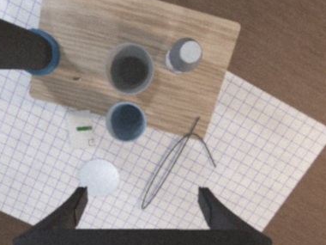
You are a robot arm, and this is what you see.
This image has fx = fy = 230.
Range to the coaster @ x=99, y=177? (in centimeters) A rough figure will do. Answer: about 53 cm
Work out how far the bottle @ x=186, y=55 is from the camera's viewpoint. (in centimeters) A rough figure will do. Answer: about 35 cm
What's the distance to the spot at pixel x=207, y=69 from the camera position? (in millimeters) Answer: about 504 mm
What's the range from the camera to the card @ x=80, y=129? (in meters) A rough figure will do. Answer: about 0.51 m
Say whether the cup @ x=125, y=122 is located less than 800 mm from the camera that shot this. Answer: yes
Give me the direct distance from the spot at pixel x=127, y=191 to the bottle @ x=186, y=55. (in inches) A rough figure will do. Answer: about 14 in
